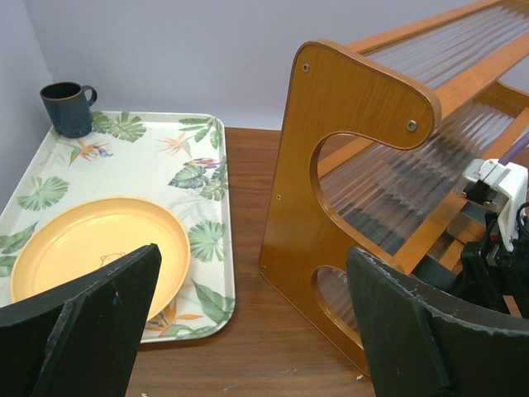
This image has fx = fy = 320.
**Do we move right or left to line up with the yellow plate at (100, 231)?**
Left.

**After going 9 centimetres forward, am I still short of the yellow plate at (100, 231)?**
Yes.

